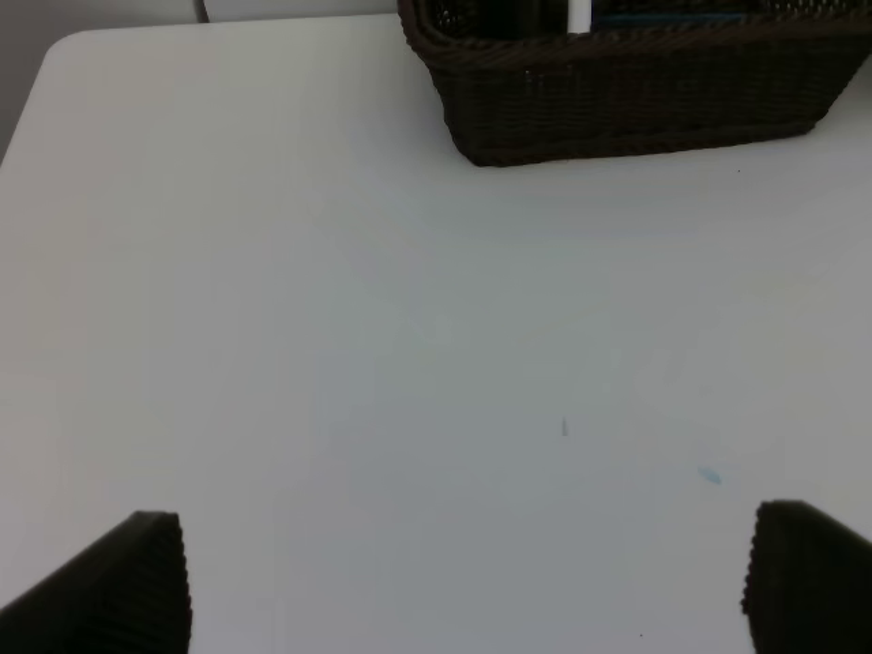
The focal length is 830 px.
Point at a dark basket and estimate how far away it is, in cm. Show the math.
Position in the image: (627, 109)
Opposite edges: (433, 83), (848, 83)
Size in the image = 848 - 433 = 415 px
Actual size ≈ 24.1 cm
Depth = focal length * actual size / size in the image = 830 * 24.1 / 415 = 48.2 cm
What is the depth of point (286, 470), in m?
0.412
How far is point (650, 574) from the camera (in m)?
0.376
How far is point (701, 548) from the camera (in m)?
0.382
